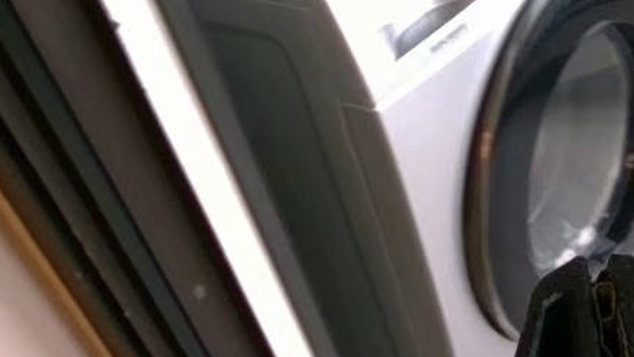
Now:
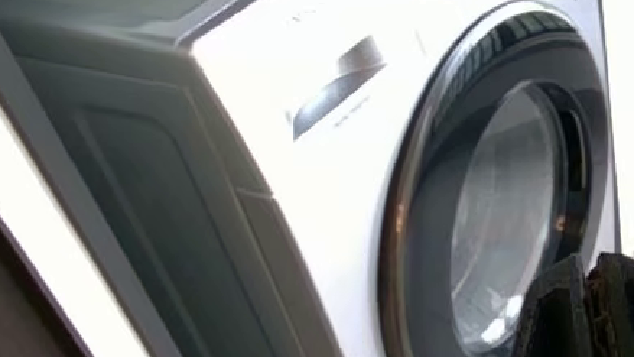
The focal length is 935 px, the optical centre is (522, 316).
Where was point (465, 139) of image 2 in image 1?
[547, 76]
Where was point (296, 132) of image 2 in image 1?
[398, 53]
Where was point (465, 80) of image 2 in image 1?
[549, 20]
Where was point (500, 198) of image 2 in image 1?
[575, 135]
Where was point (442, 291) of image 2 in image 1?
[520, 217]
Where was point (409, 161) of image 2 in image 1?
[495, 92]
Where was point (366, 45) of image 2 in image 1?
out of view
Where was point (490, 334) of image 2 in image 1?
[559, 261]
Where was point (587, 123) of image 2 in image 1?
out of view
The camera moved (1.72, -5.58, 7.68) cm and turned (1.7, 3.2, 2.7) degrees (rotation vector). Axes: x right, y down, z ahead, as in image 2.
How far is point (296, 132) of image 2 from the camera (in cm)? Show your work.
Same point in image 1: (398, 53)
Lens distortion: small
Corrected for the turn = (398, 53) rotated by (-1.7, -3.2, -2.7) degrees = (334, 88)
Parallax in y = 88 - 132 = -44 px
Pixels from centre = 88 - 316 = -228 px
Depth = (focal length * move down - pixels from centre * move ahead) / parallax = (935 * (-5.58) - (-228) * 7.68) / (-44) = (-5217.3 - (-1751.04)) / (-44) = -3466.26 / (-44) = 78.8 cm
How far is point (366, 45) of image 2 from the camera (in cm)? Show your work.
Same point in image 1: out of view, so can't triangulate
Depth ≈ 82.8 cm
